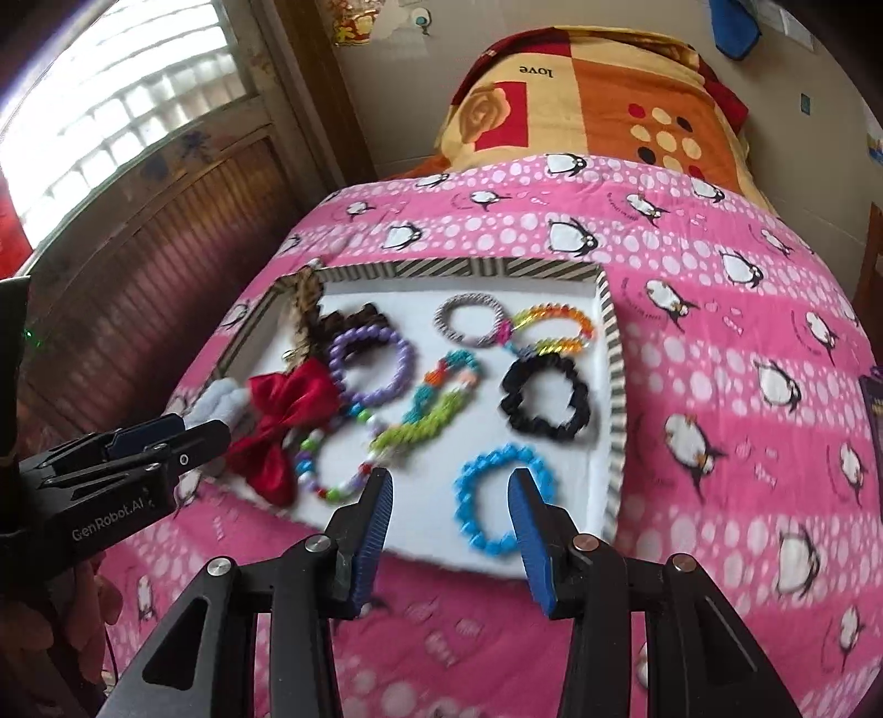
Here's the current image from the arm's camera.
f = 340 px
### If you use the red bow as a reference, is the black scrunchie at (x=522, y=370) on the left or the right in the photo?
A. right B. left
A.

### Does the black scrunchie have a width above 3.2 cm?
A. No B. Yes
B.

